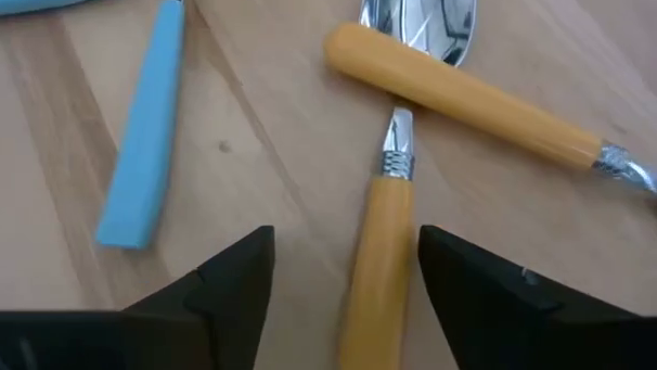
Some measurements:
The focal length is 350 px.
**Passing an item from the spot of the orange handle at pixel 364,52 to the spot of the blue handle at pixel 140,177, which image direction does it move: right or left?**
Left

**Which horizontal direction in the camera image points from the blue handle at pixel 140,177 toward the orange handle at pixel 364,52: right or left?**
Right

